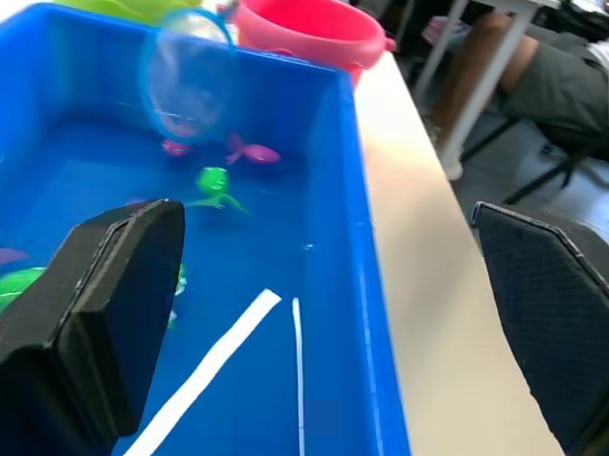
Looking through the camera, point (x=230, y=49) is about 0.27 m away.
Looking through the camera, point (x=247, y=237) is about 0.24 m away.
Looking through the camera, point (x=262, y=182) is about 0.28 m away.
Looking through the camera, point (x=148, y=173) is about 0.27 m away.
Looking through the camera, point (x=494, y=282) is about 0.09 m away.
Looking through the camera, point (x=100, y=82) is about 0.28 m away.
